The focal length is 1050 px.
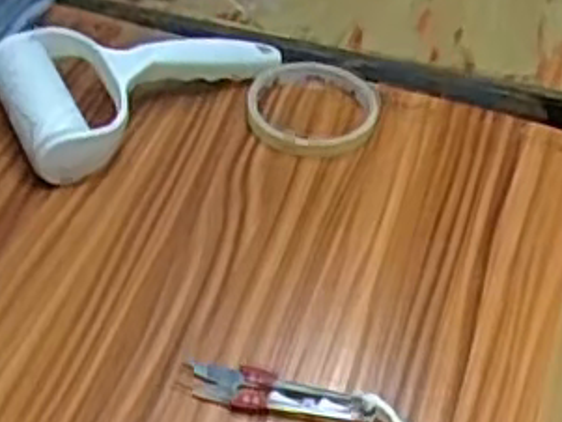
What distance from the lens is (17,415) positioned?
532 mm

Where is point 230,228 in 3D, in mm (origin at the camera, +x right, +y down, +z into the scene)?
(-31, 11, 642)

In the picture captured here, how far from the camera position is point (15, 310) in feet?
1.902

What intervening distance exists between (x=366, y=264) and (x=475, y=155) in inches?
4.99

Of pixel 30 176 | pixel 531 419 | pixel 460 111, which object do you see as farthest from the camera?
pixel 460 111

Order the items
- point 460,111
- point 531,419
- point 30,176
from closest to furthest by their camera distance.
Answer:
point 531,419
point 30,176
point 460,111

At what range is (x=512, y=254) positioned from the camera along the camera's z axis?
2.080 feet

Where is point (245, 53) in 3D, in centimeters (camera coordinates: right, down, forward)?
(-2.4, -10.7, 71.5)

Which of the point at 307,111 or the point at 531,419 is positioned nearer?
the point at 531,419

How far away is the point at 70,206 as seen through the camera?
0.636m

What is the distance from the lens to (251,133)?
2.263 ft

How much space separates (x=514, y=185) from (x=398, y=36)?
0.149 metres

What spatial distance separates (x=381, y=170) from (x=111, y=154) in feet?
0.574

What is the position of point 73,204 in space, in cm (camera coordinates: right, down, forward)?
(-12.6, -0.4, 63.6)

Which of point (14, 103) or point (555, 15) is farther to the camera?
point (555, 15)

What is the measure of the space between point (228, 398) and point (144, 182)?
164 mm

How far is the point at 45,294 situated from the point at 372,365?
187 mm

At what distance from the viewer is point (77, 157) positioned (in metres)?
0.631

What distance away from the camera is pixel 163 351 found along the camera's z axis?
566 mm

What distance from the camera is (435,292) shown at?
0.611 meters

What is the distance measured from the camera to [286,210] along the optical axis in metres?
0.653

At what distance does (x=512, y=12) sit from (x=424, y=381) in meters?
0.376

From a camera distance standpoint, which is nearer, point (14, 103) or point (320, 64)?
point (14, 103)
